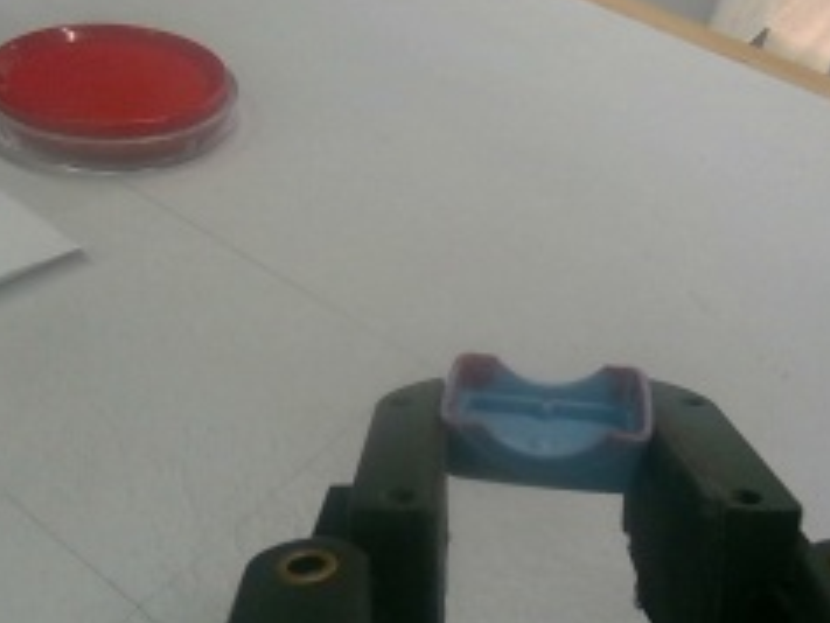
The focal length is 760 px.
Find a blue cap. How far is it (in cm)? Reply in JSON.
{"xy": [544, 425], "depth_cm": 8.4}
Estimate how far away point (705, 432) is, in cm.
8.3
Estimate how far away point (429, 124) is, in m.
0.293
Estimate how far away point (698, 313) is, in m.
0.239
